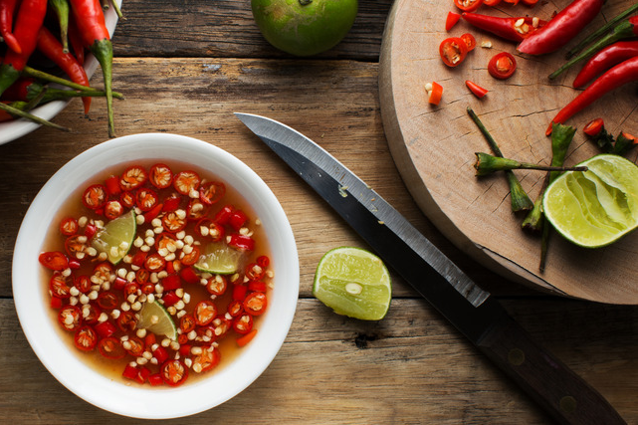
The white bowl rim at pixel 117,387 lies at a distance from the white bowl of chili peppers at pixel 155,275 of about 0.054 m.
The white bowl of chili peppers at pixel 155,275 is approximately 0.132 m in width.
To grasp the halved lime at pixel 353,284, the gripper must open about 0.039 m.
